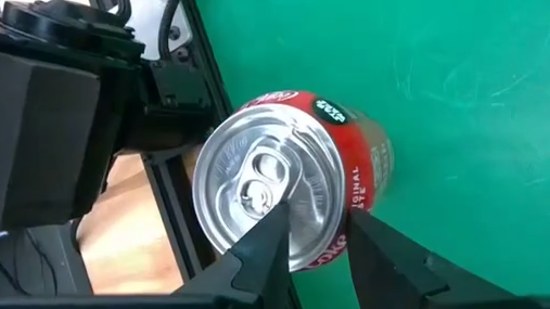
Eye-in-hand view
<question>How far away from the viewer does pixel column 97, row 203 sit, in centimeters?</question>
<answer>Close to 29.7 cm.</answer>
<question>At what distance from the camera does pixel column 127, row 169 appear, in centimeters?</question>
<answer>Estimated at 28.0 cm.</answer>
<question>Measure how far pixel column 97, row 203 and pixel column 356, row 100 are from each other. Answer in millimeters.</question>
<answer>Around 227 mm, point to point.</answer>
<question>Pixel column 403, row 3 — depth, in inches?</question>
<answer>Maybe 7.9 in.</answer>
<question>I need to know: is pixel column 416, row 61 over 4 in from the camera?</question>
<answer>yes</answer>
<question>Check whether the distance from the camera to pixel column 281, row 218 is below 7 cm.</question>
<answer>no</answer>
